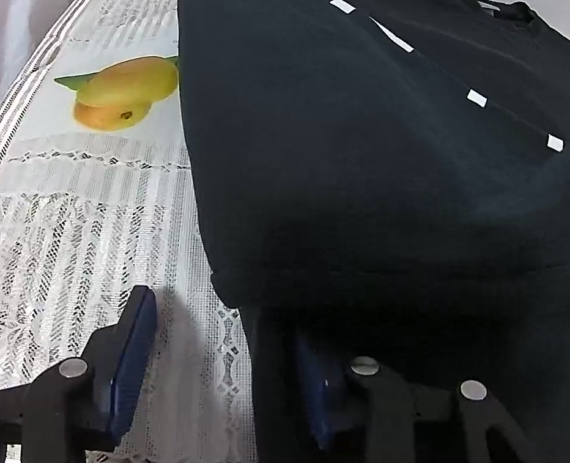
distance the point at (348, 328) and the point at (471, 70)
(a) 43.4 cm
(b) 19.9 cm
(b)
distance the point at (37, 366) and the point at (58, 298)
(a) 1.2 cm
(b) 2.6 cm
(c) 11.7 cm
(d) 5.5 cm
(b)
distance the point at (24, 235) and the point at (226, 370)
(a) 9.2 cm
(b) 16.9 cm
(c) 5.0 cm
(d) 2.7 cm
(a)
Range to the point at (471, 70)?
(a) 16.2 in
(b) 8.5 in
(b)
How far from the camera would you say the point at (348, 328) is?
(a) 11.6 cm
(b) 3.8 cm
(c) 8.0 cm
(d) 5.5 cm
(a)
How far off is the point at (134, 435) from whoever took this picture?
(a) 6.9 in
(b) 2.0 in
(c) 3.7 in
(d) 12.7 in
(c)
